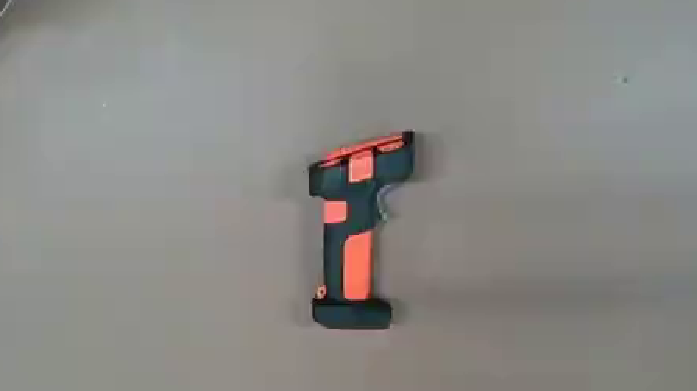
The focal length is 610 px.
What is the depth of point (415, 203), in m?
0.609
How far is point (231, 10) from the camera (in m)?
0.580
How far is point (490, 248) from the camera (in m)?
0.611
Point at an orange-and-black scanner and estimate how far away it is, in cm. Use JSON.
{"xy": [351, 178], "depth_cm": 57.7}
